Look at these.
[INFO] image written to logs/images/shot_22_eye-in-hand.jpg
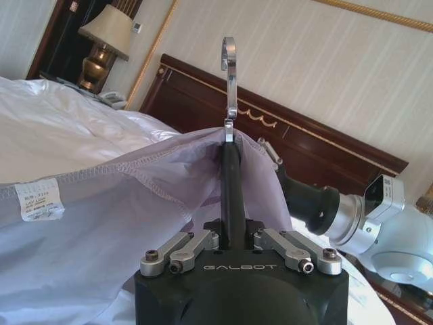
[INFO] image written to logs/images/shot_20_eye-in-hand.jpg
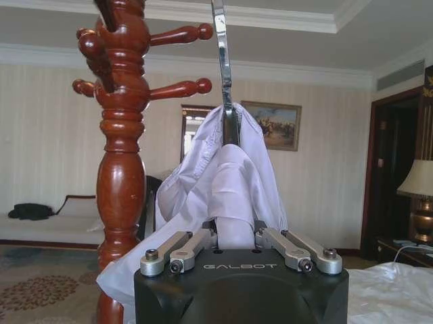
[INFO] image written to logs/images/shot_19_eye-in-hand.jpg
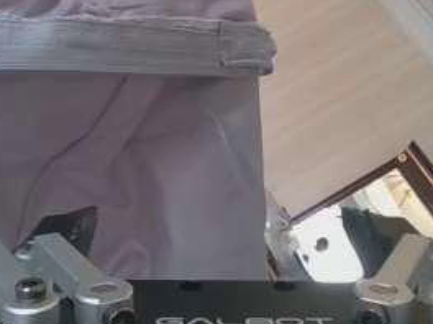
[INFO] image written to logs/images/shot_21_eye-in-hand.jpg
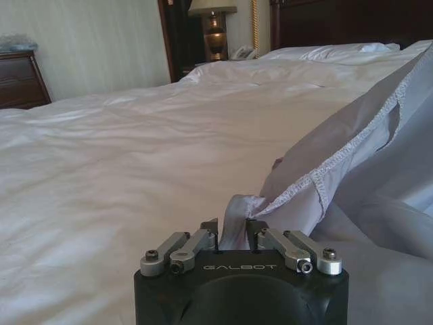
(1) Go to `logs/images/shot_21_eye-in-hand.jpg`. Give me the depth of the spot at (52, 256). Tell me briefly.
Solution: Close to 0.28m.
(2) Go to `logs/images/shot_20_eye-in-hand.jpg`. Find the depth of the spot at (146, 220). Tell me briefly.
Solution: That's 2.98m.
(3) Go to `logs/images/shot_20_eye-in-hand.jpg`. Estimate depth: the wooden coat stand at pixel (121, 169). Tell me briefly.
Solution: 0.43m, roughly.
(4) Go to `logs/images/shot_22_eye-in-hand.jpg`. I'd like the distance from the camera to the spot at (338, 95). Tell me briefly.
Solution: Maybe 1.77m.
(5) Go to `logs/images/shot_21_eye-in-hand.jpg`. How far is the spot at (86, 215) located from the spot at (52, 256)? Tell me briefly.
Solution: Best guess: 0.07m.
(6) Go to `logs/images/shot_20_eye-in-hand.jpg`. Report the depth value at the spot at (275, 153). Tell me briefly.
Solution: 3.57m from the camera.
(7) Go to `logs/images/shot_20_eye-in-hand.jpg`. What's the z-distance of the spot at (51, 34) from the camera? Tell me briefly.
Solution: It's about 2.92m away.
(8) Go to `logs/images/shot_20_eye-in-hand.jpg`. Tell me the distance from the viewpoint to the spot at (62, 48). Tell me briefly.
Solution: Roughly 3.34m.
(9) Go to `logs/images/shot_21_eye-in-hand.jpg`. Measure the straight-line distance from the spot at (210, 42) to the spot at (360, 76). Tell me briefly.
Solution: The distance is about 1.84m.
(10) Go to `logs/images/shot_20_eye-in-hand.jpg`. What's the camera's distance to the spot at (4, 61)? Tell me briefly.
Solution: Close to 3.37m.
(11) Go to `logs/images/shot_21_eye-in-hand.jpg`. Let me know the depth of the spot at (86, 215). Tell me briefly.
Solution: The depth is 0.34m.
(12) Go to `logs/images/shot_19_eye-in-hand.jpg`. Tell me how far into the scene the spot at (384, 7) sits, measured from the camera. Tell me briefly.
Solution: Roughly 3.94m from the viewpoint.
